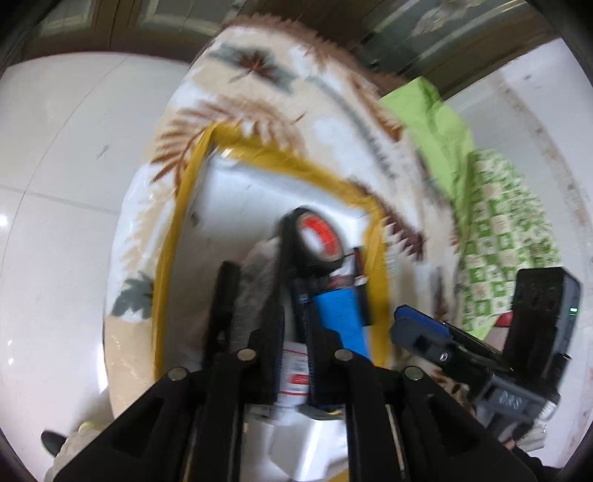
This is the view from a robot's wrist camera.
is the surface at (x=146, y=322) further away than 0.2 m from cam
No.
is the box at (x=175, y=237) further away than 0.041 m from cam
Yes.
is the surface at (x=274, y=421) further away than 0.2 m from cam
No.
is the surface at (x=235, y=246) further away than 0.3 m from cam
No.
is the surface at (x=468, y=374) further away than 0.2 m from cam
No.
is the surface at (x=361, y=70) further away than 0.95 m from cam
No.
